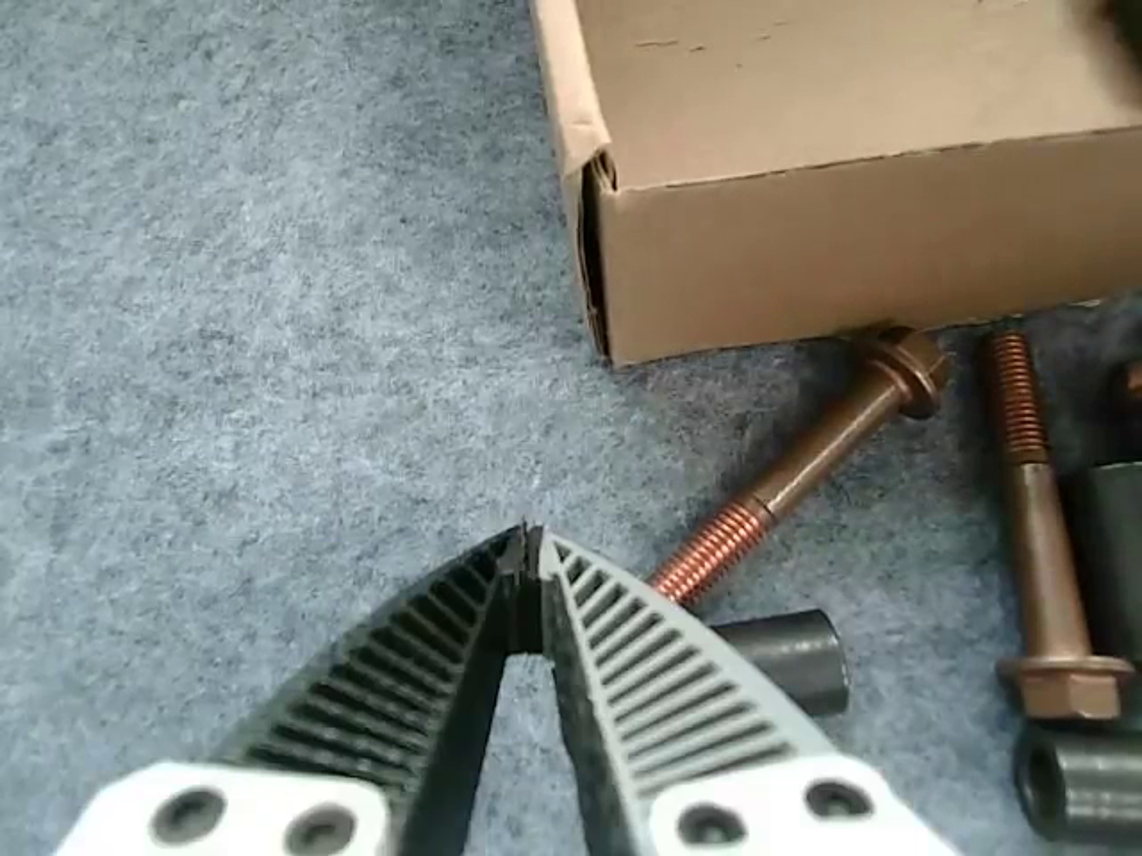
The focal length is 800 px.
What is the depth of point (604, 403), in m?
0.162
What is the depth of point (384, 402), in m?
0.167
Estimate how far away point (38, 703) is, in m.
0.151
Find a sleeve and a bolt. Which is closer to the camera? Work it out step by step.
Sleeve: at (1080, 785), depth: about 12.1 cm
Bolt: at (812, 455), depth: about 14.7 cm
Depths: 12.1 < 14.7
Answer: sleeve
